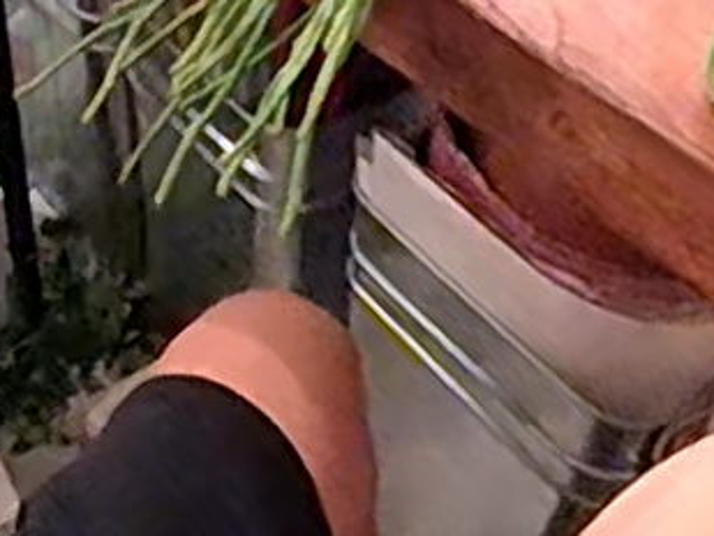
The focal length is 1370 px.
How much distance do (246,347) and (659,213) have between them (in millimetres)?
300

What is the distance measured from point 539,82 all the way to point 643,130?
0.052 metres

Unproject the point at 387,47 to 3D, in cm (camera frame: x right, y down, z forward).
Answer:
(1.4, -10.8, 68.1)

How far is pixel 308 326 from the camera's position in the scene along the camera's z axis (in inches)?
34.50

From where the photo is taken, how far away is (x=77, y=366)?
1.425 meters

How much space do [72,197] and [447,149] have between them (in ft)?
2.144

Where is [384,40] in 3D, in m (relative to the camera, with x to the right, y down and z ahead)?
(0.013, -0.112, 0.680)

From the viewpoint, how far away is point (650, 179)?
2.078 ft

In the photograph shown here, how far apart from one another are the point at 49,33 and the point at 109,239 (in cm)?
25.7

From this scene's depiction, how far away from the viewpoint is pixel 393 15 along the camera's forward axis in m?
0.676

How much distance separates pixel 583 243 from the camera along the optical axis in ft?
3.034

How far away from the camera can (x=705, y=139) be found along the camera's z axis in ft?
1.966

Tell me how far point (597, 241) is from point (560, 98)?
302 mm

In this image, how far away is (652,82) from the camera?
611mm

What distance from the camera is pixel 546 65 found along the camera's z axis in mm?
629

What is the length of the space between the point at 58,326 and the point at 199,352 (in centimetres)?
62.2

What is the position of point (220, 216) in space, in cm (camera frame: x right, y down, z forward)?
(-13.9, -5.3, 139.8)

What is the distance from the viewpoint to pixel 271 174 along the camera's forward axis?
1.203 meters
